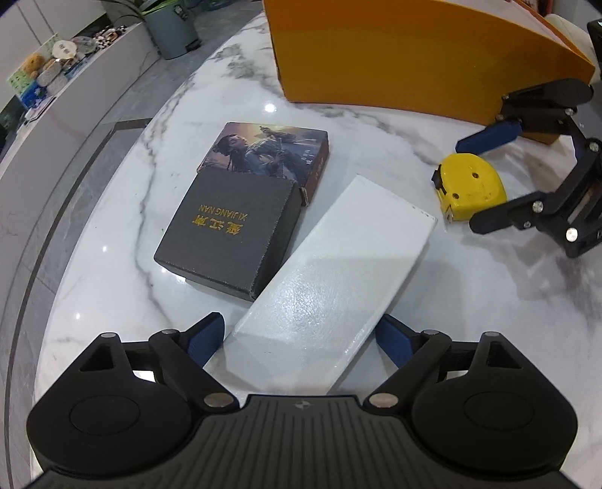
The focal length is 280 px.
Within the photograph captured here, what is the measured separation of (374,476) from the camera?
37 mm

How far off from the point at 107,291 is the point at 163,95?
1244 mm

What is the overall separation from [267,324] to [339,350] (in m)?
0.04

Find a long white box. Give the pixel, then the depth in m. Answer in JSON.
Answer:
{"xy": [338, 263], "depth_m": 0.139}

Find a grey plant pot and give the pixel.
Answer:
[174, 30]

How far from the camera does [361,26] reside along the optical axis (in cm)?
14.4

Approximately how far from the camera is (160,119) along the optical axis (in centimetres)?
28.0

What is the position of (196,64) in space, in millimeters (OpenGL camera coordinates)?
(-536, 950, -1115)

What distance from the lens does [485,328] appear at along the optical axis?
5.47 inches

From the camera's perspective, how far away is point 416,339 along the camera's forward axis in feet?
0.33

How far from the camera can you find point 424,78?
17.3 cm

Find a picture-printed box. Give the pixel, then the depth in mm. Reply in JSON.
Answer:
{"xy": [270, 150], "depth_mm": 173}

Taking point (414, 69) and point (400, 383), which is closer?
point (400, 383)

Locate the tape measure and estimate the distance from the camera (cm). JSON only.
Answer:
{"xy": [478, 184], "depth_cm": 15.6}

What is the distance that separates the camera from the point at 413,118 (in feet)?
0.67

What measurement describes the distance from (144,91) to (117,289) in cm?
144.9

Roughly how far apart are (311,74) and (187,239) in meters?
0.16

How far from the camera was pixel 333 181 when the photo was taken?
193 mm

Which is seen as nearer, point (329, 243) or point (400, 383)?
point (400, 383)

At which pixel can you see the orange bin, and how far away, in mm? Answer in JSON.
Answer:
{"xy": [414, 56], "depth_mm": 157}

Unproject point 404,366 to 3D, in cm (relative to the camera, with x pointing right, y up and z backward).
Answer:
(3.0, -3.4, -7.5)

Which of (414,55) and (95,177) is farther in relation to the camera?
(95,177)

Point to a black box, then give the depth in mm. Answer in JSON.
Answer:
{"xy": [225, 229], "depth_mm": 153}
